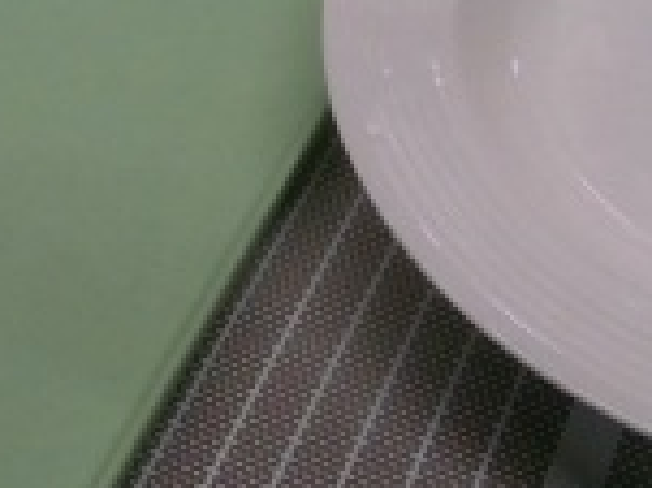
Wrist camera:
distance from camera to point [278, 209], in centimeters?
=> ~22.8 centimeters.
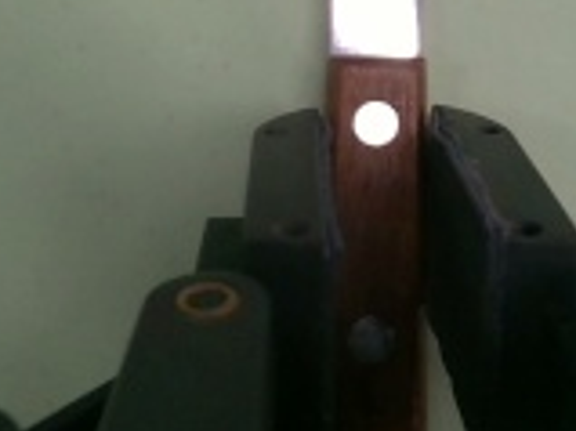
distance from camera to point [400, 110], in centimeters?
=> ~9.1 centimeters.
